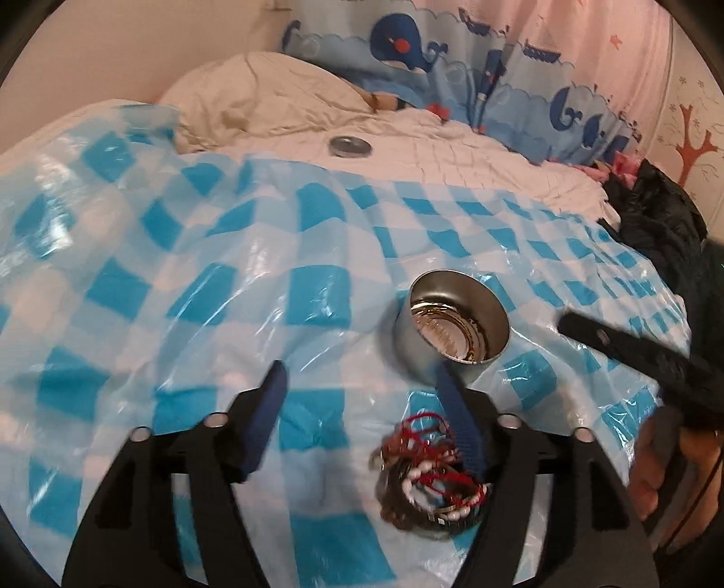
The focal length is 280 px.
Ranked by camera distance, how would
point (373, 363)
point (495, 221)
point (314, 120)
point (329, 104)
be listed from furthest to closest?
point (329, 104), point (314, 120), point (495, 221), point (373, 363)

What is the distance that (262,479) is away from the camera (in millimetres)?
143

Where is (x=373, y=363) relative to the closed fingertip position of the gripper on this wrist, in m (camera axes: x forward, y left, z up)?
(0.103, -0.012, -0.024)

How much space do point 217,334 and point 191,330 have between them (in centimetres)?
2.4

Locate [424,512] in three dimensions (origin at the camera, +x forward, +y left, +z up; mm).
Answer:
(133, -41, -138)

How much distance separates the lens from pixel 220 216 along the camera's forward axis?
11.96 inches

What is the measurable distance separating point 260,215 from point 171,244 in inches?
4.74

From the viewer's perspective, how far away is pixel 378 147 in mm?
615

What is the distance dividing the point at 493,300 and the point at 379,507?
20.3 cm

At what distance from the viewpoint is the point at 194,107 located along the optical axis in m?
0.420

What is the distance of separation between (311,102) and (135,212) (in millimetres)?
677

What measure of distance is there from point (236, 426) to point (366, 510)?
13.1cm

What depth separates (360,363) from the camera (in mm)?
231

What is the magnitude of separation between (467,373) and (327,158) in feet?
1.640

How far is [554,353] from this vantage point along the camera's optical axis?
0.803 ft

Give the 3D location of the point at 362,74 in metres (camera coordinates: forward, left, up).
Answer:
(0.766, -0.011, 0.782)

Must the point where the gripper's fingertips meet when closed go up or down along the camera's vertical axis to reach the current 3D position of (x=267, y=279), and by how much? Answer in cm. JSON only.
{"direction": "up", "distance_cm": 4.8}

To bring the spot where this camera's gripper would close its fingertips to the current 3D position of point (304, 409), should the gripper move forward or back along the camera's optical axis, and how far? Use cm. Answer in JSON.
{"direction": "forward", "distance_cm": 6.8}

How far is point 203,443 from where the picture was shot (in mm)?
63

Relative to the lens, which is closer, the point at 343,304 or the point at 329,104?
the point at 343,304

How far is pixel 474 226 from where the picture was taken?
410 millimetres

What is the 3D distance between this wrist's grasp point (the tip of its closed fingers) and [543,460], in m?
0.092

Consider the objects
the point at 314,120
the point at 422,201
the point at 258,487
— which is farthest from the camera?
the point at 314,120

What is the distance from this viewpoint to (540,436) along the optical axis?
0.066 m

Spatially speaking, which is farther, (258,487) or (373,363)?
(373,363)

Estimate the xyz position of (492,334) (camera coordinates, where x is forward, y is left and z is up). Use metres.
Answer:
(0.245, -0.128, -0.039)

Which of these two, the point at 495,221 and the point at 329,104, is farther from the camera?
the point at 329,104
